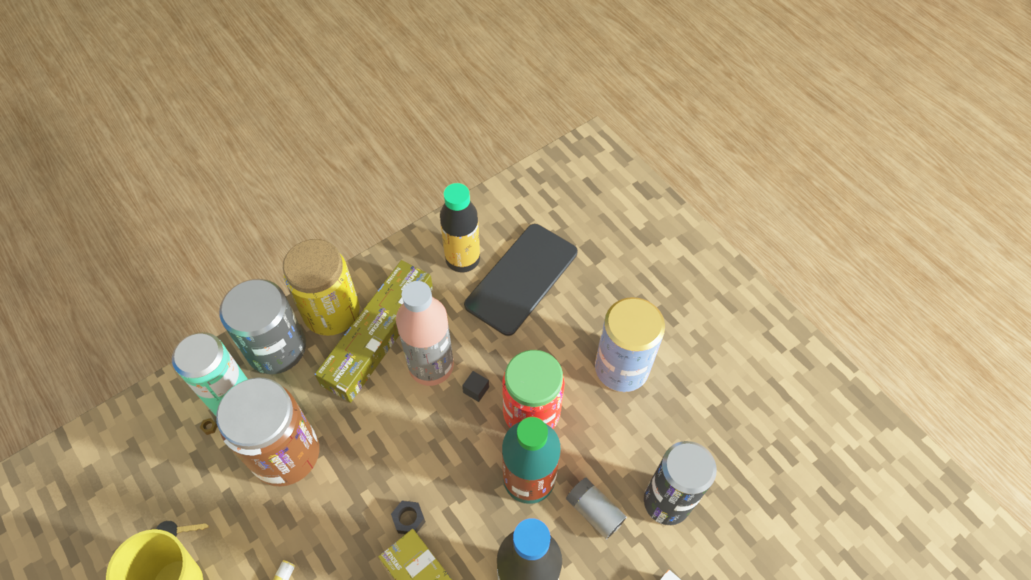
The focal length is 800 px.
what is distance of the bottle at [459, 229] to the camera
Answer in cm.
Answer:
96.2
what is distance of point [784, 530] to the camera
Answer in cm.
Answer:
88.6
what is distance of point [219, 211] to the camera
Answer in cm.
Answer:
220.7
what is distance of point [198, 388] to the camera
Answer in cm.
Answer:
85.5
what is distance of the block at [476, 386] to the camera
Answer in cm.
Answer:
94.4
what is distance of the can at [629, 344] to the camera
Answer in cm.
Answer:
86.3
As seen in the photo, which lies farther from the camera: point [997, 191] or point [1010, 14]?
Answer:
point [1010, 14]
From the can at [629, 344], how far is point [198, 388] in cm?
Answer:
46.1
